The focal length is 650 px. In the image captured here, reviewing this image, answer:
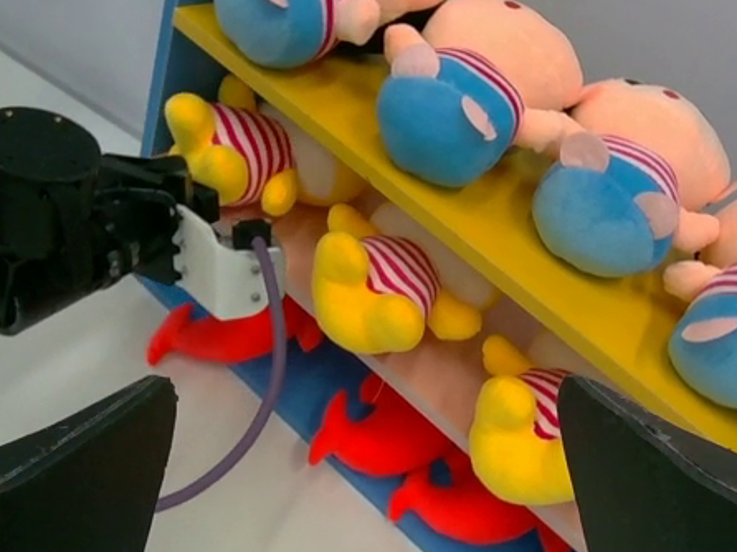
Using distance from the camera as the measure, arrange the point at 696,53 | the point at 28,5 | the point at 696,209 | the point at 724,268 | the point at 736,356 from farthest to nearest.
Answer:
1. the point at 28,5
2. the point at 696,53
3. the point at 696,209
4. the point at 724,268
5. the point at 736,356

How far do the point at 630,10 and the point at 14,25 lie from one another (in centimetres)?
71.5

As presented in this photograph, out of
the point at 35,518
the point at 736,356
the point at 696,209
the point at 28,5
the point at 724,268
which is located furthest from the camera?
the point at 28,5

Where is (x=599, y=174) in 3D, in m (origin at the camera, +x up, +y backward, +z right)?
(0.060, -0.379, 0.135)

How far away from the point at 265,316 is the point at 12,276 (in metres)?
0.259

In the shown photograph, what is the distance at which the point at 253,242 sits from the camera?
1.275 feet

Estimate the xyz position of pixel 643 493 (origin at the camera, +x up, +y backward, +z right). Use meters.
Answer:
(-0.035, -0.101, 0.044)

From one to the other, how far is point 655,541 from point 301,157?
430 mm

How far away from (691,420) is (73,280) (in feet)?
1.159

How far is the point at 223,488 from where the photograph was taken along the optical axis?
1.705ft

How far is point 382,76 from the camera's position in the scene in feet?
1.637

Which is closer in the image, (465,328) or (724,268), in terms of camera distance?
(724,268)

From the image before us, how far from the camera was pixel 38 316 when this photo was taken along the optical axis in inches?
14.09

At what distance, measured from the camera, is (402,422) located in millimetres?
557

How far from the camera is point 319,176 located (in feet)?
1.638

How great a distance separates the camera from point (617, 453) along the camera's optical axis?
0.372 feet

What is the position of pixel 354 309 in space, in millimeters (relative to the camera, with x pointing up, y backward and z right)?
(-23, -443, -9)

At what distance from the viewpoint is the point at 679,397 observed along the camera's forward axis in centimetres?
36.5

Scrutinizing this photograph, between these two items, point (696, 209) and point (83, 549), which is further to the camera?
point (696, 209)

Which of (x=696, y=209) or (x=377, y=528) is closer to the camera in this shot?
(x=696, y=209)

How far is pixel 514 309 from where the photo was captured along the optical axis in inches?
19.18

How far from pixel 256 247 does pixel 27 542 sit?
30.9 centimetres

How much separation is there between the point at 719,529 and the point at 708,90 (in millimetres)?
547
